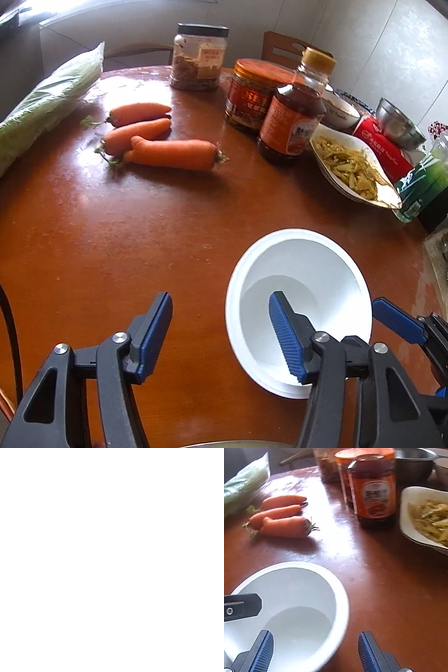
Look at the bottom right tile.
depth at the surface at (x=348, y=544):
26.4 cm
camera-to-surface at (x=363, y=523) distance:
28.0 cm
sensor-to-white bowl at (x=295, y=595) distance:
17.7 cm
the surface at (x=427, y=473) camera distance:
36.3 cm
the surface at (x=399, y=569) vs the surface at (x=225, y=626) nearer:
The surface at (x=225, y=626)
